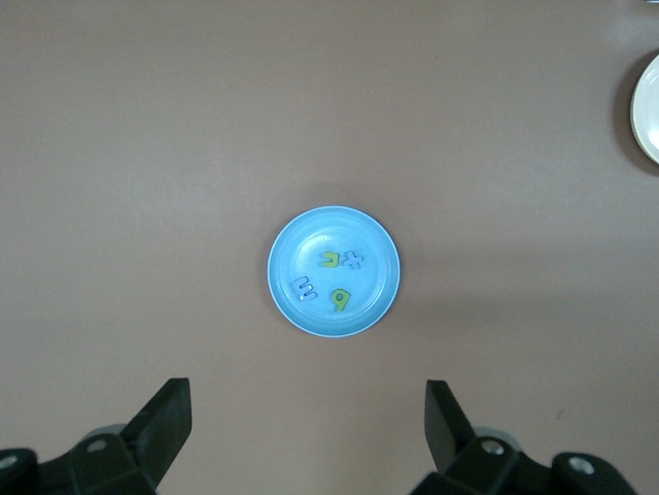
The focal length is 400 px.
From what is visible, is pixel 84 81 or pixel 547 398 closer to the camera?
pixel 84 81

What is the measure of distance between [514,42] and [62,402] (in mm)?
913

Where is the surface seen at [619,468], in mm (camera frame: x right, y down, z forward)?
(476, 360, 659)

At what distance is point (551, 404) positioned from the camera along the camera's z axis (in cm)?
64.9

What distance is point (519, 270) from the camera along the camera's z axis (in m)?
0.632

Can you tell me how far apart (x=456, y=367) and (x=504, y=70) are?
470mm

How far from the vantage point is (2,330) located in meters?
0.631

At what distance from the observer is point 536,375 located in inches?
25.40

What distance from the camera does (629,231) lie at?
2.065ft

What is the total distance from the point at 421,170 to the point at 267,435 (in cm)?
49.2

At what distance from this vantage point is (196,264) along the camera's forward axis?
62.6cm

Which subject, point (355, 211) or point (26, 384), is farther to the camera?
point (26, 384)

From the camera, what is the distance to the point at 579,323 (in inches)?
25.19

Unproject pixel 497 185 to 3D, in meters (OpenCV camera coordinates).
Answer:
(0.258, -0.104, 0.622)

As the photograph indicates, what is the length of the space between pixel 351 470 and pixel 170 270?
439 mm

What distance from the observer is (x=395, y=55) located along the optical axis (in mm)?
606

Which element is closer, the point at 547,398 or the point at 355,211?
the point at 355,211

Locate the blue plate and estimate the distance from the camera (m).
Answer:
(371, 299), 0.623 m
